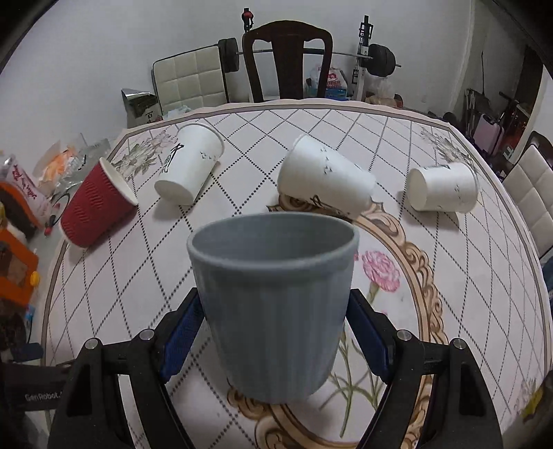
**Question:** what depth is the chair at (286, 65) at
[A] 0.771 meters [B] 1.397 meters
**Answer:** A

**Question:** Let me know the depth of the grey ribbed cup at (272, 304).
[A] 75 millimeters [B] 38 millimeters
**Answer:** A

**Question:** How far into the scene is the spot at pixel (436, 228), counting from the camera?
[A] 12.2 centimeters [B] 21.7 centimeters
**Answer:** B

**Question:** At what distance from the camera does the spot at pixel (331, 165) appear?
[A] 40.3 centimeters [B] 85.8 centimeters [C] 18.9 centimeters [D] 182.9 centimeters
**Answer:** C

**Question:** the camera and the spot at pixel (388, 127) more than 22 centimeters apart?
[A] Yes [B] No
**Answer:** A

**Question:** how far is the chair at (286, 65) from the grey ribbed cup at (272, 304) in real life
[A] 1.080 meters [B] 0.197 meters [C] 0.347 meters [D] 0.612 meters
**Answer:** A

